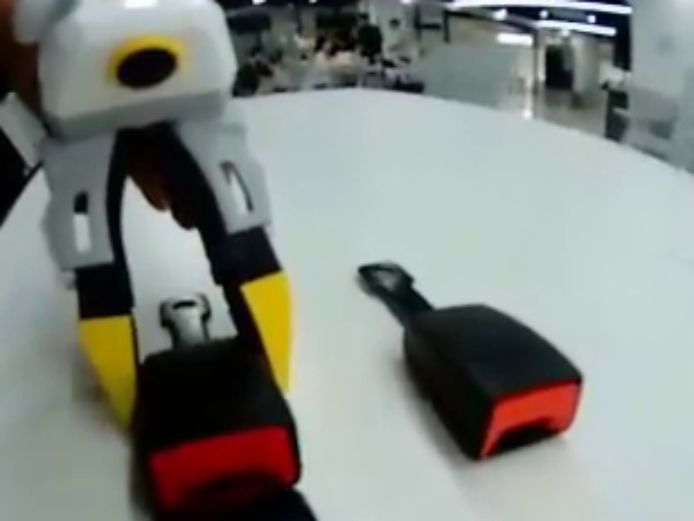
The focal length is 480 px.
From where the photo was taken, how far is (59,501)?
0.130 m

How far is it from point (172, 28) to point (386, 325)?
0.169 m

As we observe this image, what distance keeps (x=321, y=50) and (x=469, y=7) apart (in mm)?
1962

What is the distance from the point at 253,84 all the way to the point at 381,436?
5700 mm

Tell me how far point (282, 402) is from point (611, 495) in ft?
0.426

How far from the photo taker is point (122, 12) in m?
0.134

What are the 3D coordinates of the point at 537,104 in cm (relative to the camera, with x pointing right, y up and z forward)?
(232.6, 193.6, 520.8)

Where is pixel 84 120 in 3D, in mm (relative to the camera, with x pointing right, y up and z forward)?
(-96, 60, 160)

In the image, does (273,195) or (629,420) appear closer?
(629,420)

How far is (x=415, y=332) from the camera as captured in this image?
0.644 ft

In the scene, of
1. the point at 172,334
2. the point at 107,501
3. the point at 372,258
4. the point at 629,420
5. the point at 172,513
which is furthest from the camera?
the point at 372,258

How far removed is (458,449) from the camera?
16.5 centimetres

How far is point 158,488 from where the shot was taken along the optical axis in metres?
0.116

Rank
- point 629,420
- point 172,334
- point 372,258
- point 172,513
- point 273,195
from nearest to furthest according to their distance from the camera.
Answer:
1. point 172,513
2. point 629,420
3. point 172,334
4. point 372,258
5. point 273,195

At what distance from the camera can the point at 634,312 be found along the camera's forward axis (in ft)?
0.893

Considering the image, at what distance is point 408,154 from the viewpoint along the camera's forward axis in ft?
2.067

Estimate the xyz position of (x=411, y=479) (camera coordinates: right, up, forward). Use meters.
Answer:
(0.025, -0.073, 0.152)

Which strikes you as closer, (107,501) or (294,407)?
(107,501)

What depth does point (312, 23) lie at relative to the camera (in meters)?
5.542

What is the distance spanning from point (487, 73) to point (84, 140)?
6.259ft

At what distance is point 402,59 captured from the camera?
549.6 centimetres

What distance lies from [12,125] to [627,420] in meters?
1.192

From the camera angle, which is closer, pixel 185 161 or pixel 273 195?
pixel 185 161
